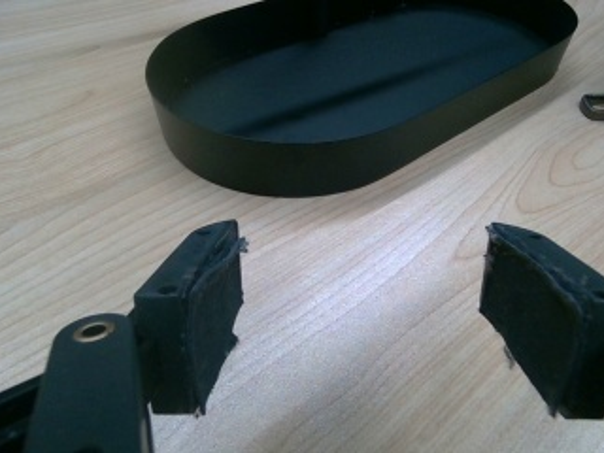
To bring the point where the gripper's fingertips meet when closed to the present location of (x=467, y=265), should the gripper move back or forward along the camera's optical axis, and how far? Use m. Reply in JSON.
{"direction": "forward", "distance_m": 0.049}

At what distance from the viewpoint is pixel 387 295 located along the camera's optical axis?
0.152m

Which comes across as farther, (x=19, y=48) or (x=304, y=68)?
(x=19, y=48)

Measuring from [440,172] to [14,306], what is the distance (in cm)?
18.7

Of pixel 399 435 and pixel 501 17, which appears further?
pixel 501 17

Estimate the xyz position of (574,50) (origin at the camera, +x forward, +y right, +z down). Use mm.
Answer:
(291, 203, -131)

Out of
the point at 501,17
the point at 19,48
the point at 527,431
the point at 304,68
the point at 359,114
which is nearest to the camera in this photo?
the point at 527,431

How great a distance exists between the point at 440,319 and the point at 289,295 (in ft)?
0.183

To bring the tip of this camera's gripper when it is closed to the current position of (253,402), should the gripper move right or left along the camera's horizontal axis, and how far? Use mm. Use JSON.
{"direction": "left", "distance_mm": 30}

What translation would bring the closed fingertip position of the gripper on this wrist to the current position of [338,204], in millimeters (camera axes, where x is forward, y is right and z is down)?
(73, 1, -17)

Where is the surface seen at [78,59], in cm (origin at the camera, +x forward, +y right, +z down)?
(28.4, -15.1, -11.3)

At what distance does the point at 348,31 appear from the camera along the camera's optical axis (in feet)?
1.017

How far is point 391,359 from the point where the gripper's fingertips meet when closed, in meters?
0.046

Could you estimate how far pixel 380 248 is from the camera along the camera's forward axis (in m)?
0.168

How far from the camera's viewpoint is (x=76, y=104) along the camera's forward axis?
0.801ft

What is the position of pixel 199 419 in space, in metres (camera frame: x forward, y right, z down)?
(0.124, -0.031, 0.058)

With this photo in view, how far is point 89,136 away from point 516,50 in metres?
0.291

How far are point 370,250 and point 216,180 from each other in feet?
0.259

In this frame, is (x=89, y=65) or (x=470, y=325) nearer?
(x=470, y=325)

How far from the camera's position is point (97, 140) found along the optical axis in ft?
0.721

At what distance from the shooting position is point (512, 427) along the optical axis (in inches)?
4.71

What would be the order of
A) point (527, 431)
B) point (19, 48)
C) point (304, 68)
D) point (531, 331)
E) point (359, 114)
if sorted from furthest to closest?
point (19, 48) > point (304, 68) > point (359, 114) > point (527, 431) > point (531, 331)

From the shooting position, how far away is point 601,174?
19.8cm

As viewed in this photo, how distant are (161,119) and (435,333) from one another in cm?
15.2

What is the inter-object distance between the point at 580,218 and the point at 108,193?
8.47 inches

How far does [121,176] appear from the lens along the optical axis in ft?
0.656

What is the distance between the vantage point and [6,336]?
0.143 meters
